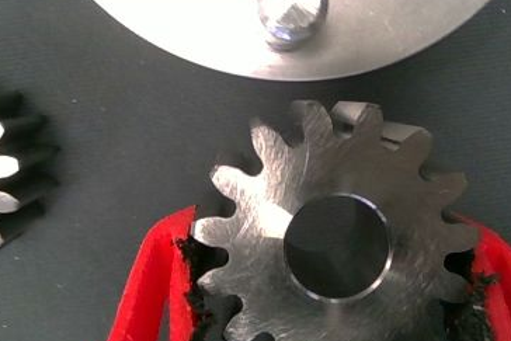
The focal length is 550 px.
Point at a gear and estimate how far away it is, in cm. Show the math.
Position in the image: (369, 163)
Opposite edges: (255, 175), (423, 319)
Apparent size = sqrt((423 - 255)**2 + (319 - 175)**2) = 221 px
Physical size ~ 3.2 cm
Depth = focal length * physical size / apparent size = 550 * 3.2 / 221 = 8.0 cm
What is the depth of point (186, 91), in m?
0.14
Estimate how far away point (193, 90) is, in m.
0.14
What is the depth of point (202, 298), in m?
0.08
